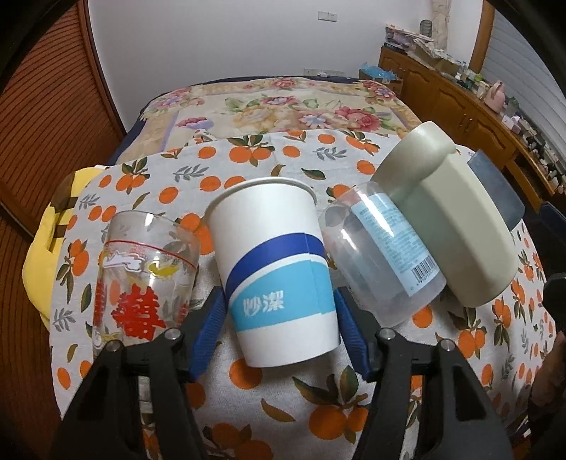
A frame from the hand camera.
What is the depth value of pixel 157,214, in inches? Roughly 6.9 in.
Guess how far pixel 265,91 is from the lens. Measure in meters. Roughly 0.892 m.
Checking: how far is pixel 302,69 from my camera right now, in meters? Roughly 1.566 m.
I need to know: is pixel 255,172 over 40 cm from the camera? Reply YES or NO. NO.
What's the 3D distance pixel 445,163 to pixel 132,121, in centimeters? Roughly 233.0 cm.
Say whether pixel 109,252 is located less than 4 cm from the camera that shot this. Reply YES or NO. NO.
